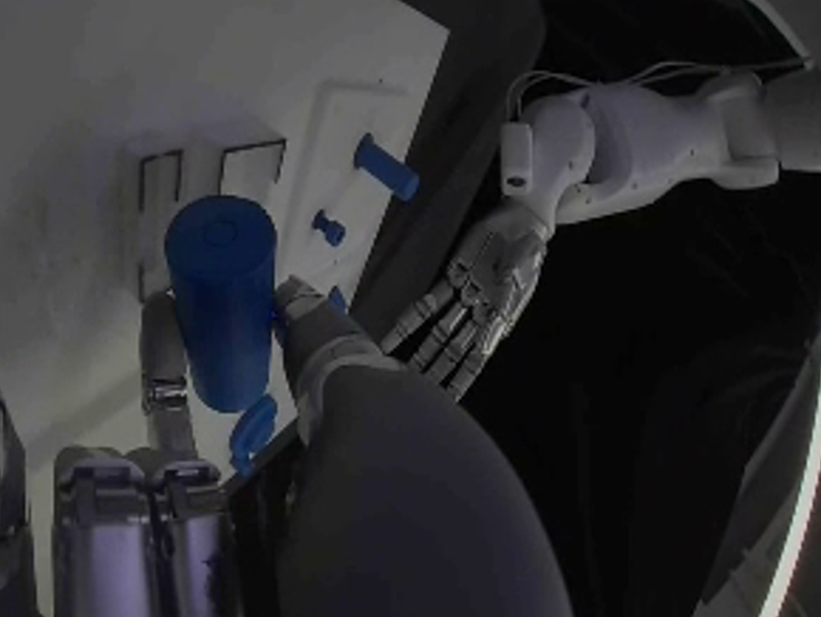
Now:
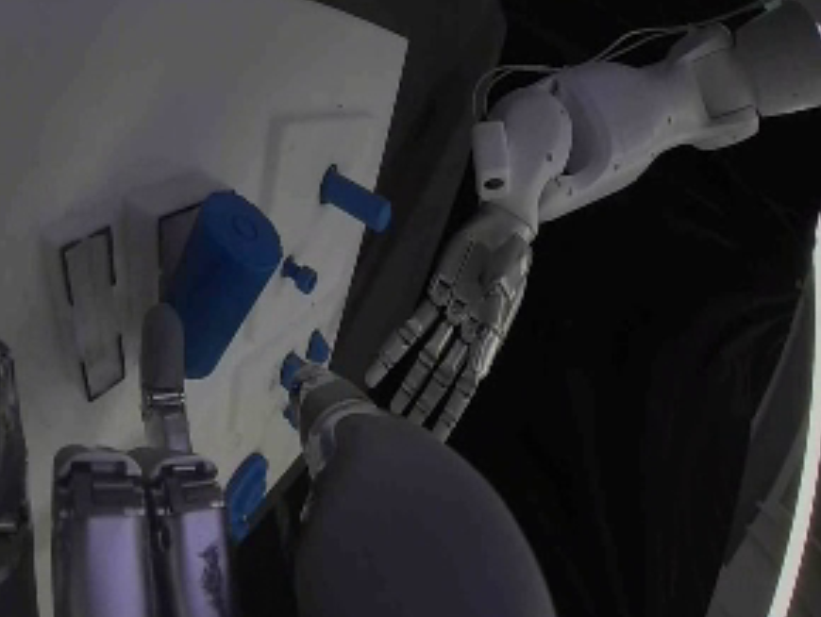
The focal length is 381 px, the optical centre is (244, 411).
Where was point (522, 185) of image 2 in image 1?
[543, 186]
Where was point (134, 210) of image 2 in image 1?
[202, 140]
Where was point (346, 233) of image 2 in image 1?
[375, 198]
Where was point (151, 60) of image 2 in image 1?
[226, 15]
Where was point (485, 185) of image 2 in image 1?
[508, 181]
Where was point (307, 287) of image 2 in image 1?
[334, 240]
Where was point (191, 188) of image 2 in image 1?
[248, 130]
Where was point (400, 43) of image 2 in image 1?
[442, 33]
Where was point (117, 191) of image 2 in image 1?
[185, 122]
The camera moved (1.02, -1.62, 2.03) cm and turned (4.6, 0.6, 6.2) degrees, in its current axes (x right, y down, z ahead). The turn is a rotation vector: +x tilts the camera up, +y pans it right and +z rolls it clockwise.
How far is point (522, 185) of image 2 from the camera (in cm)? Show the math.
Match in image 1: (543, 186)
Lens distortion: too large to triangulate
Estimated depth ~ 29.0 cm
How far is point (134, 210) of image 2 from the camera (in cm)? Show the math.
Match in image 1: (202, 140)
Lens distortion: too large to triangulate
Estimated depth ~ 11.8 cm
